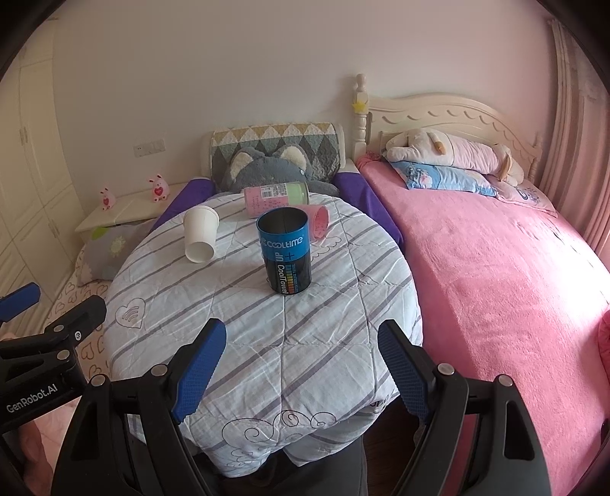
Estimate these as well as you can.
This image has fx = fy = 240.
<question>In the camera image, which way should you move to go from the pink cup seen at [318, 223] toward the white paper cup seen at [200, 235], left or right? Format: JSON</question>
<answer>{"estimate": "left"}</answer>
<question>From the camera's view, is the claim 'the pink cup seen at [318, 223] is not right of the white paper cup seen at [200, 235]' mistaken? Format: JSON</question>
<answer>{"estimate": "yes"}</answer>
